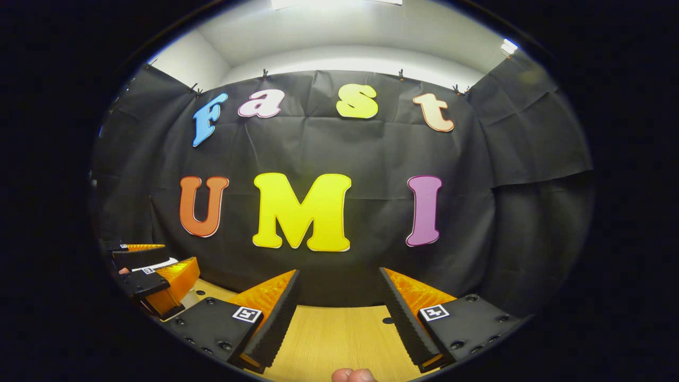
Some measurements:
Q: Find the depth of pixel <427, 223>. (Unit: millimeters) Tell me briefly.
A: Pixel <427, 223> is at a depth of 556 mm.
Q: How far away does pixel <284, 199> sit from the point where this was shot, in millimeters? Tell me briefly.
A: The distance from the camera to pixel <284, 199> is 563 mm.
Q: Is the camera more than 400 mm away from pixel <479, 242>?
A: Yes
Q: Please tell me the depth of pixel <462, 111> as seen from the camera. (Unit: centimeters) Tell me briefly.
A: The depth of pixel <462, 111> is 67.7 cm.
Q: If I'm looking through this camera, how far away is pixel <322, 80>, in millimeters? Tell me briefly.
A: Looking through the camera, pixel <322, 80> is about 691 mm away.
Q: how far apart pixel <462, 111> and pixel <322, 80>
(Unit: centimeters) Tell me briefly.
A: Taking depth into account, pixel <462, 111> and pixel <322, 80> are 81.9 cm apart.
